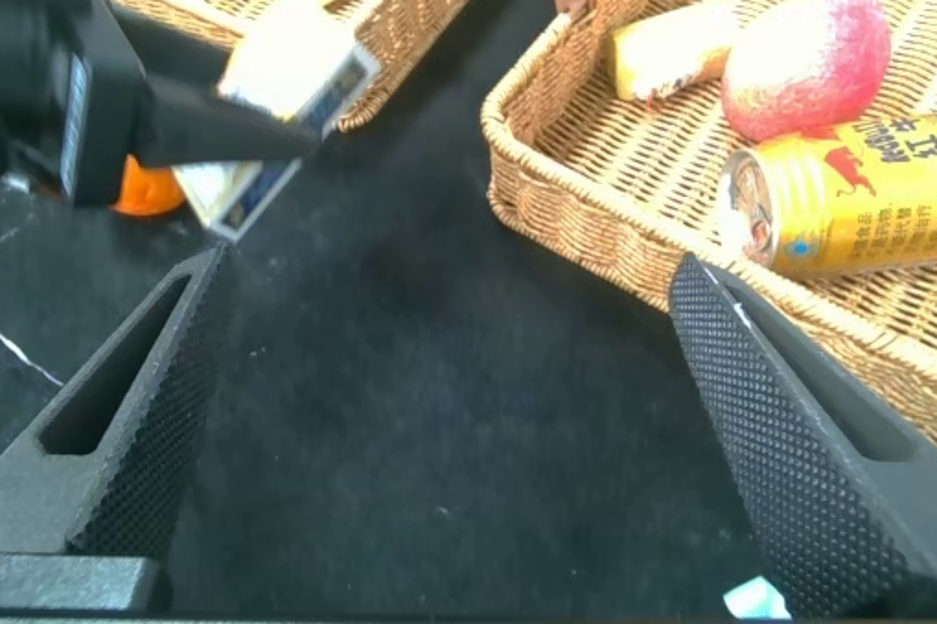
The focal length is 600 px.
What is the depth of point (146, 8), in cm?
40.0
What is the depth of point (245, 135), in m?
0.209
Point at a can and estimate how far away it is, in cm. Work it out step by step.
Pixel: (867, 194)
Endpoints: (853, 123), (870, 269)
Span in the image = √((870 − 853)² + (269 − 123)²) = 147 px
Physical span ≈ 6.2 cm
Distance = focal length × physical span / span in the image = 600 × 6.2 / 147 = 25.3 cm
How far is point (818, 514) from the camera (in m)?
0.075
